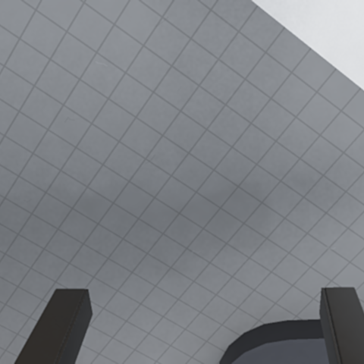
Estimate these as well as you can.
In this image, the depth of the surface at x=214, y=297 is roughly 248mm.
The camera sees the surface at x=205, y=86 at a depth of 205mm.
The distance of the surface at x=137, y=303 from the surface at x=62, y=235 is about 49mm.
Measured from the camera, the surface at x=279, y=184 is 220mm away.
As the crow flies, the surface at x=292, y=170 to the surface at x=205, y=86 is 51mm.
